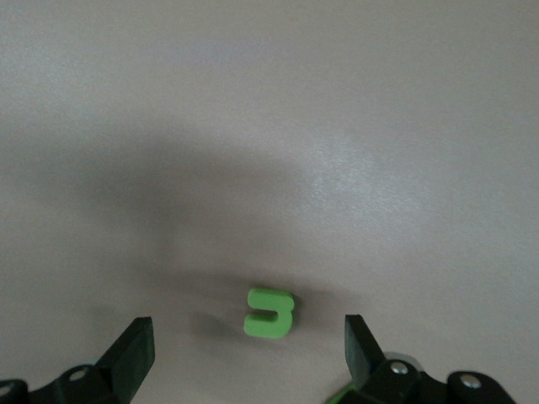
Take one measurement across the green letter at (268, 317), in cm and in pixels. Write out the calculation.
Actual size ~ 2.4 cm
Opposite edges: (266, 336), (272, 290)
Size in the image = sqrt((272 - 266)**2 + (336 - 290)**2) = 46 px
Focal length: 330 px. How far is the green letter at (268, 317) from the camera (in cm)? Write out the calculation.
Depth = focal length * actual size / size in the image = 330 * 2.4 / 46 = 17.2 cm
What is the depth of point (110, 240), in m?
0.17
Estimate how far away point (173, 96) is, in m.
0.16
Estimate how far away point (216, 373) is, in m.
0.18
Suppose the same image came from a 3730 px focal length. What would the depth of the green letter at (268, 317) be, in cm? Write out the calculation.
Depth = focal length * actual size / size in the image = 3730 * 2.4 / 46 = 194.6 cm
